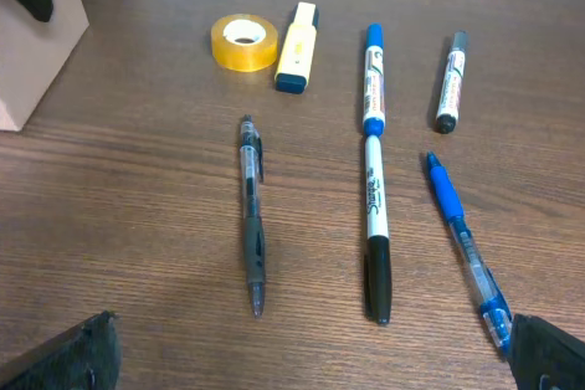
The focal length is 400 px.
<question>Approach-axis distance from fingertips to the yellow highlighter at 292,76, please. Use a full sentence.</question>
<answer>The remaining forward travel before the fingers are even with the yellow highlighter at 292,76 is 24.7 centimetres.</answer>
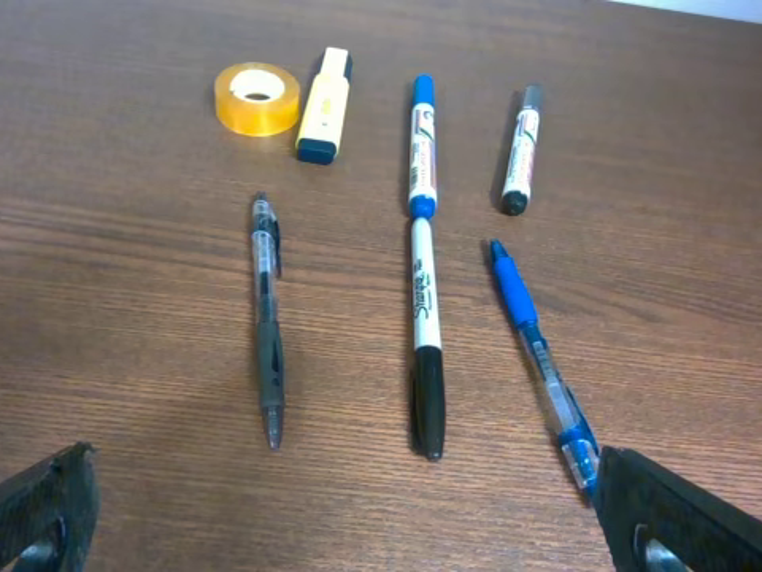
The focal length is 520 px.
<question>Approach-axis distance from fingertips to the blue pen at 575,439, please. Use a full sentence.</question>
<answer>The remaining forward travel before the fingers are even with the blue pen at 575,439 is 10.0 centimetres.</answer>
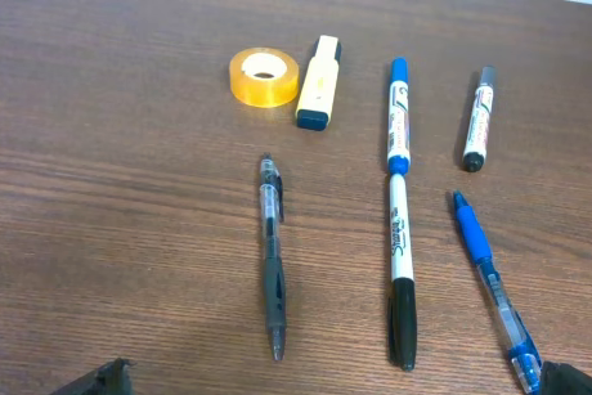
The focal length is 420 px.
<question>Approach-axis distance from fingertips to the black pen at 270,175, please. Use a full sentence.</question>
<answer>The remaining forward travel before the fingers are even with the black pen at 270,175 is 19.1 centimetres.</answer>
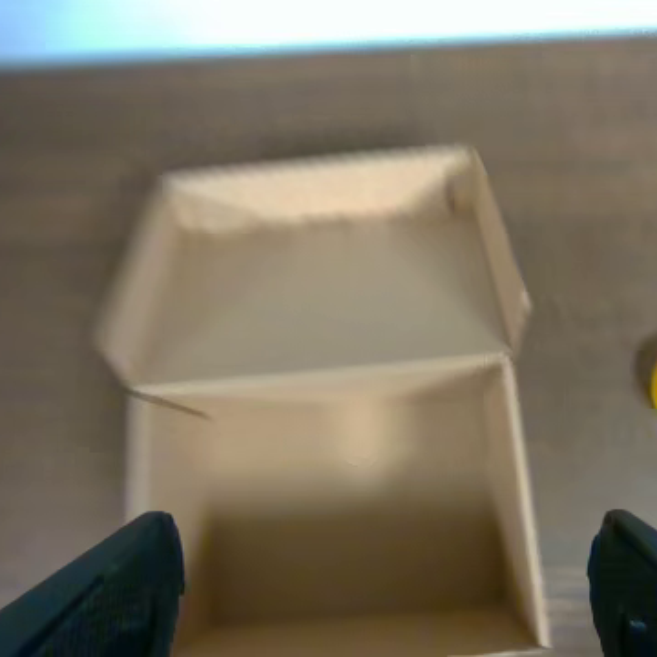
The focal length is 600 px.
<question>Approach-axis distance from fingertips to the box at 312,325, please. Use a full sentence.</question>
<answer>The remaining forward travel before the fingers are even with the box at 312,325 is 22.7 centimetres.</answer>
